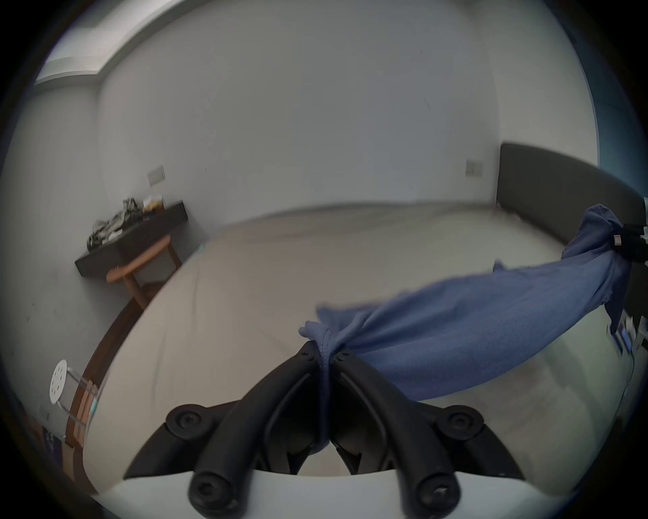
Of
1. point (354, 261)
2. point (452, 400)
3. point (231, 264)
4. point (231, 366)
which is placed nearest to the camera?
point (452, 400)

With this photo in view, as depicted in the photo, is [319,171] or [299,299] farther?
[319,171]

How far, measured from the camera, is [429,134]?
0.888 m

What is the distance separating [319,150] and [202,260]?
82.2 cm

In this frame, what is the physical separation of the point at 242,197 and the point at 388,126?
96.5cm

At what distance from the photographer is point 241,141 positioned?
898 mm

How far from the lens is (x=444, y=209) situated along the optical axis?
0.921 metres

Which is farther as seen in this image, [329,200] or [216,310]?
[329,200]

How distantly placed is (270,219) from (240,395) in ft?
3.036

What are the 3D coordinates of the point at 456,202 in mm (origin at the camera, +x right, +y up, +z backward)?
(845, 368, -1005)

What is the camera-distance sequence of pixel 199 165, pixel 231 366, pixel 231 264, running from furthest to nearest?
pixel 199 165 > pixel 231 264 > pixel 231 366

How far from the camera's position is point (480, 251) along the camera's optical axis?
21.11 inches

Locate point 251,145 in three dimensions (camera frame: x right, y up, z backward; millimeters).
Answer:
(-413, 654, -917)

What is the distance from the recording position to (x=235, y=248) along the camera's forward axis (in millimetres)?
790

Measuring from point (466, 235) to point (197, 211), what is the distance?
1.533 m

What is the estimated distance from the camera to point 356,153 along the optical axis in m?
0.968

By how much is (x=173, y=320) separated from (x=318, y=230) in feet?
2.116

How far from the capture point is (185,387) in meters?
0.264

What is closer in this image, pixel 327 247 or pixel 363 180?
pixel 327 247

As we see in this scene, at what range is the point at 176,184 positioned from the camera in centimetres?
98.4

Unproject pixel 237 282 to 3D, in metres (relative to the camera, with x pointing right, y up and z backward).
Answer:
(-0.275, -0.071, -0.563)

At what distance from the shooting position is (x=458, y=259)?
20.50 inches

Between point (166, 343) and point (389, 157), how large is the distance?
1.295 meters
